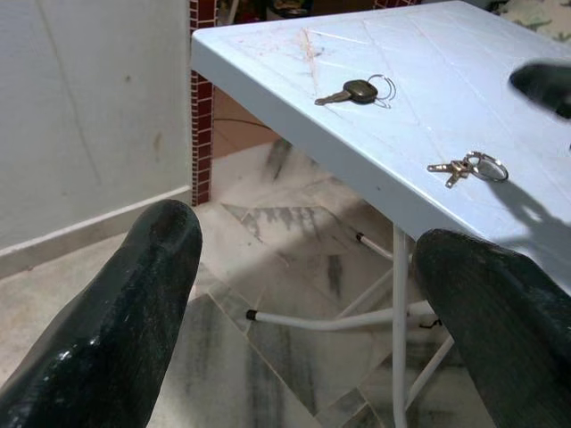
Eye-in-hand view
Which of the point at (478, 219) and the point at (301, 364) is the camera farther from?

the point at (301, 364)

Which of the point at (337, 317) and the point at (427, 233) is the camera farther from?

the point at (337, 317)

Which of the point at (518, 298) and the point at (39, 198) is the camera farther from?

the point at (39, 198)

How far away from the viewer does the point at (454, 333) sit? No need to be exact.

I'd say 9 cm.

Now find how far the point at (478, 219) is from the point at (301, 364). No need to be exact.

Around 72 cm, point to point.

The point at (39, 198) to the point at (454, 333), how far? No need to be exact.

~99 cm

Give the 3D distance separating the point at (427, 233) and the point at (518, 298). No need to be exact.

roughly 4 cm

